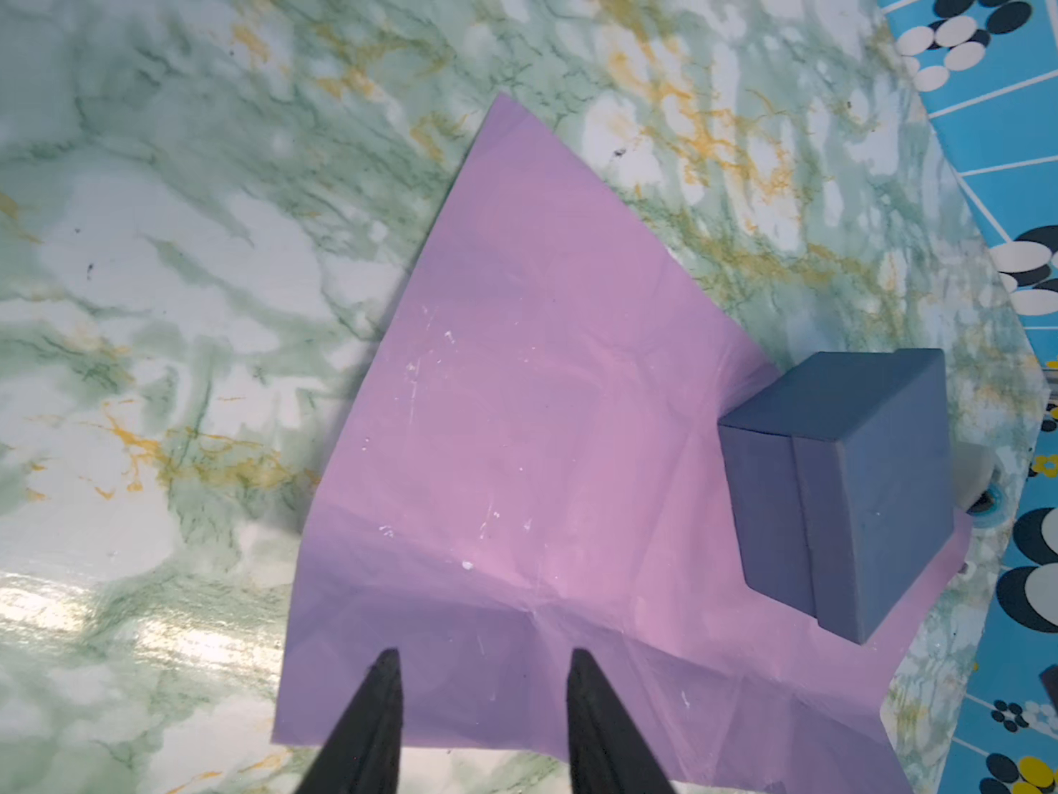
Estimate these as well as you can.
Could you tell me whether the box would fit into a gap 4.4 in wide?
No
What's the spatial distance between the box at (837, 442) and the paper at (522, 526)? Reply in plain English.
The vector from the box at (837, 442) to the paper at (522, 526) has a length of 6.8 in.
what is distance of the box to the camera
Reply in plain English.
Measured from the camera, the box is 10.2 in away.
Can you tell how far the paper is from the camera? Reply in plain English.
Seen from the camera, the paper lies at a depth of 9.9 in.
